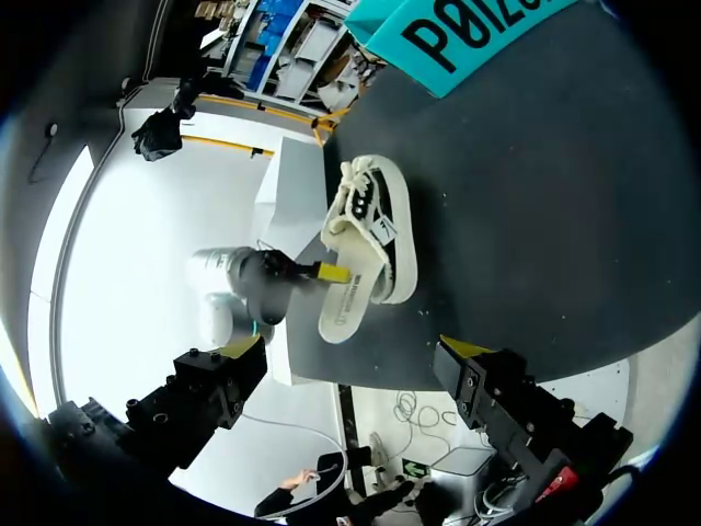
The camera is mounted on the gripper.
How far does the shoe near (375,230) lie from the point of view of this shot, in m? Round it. It's about 0.30 meters away.
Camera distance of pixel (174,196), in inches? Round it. Depth: 54 inches.
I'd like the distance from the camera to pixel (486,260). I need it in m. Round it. Somewhere near 0.23 meters.
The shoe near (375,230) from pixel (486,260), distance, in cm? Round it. Somewhere around 15 centimeters.
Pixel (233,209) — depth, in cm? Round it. Roughly 162 centimeters from the viewpoint.
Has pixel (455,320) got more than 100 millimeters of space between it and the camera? yes
